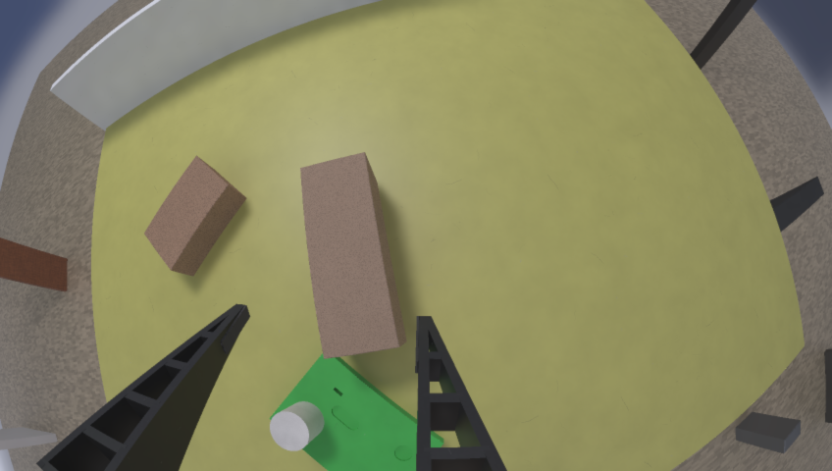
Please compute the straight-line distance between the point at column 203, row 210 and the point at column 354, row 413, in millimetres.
~340 millimetres
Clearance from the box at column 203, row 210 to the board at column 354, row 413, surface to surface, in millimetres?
~239 millimetres
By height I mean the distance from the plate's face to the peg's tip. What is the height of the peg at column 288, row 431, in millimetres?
~54 millimetres
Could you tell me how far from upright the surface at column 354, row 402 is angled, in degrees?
~90 degrees
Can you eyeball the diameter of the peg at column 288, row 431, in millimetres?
~49 millimetres
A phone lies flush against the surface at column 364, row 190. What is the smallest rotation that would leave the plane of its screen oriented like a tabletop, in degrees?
~1 degree
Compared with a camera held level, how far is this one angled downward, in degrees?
~75 degrees
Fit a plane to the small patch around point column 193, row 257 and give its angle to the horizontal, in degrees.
~90 degrees
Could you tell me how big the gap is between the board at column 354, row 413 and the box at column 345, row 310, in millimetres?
~11 millimetres
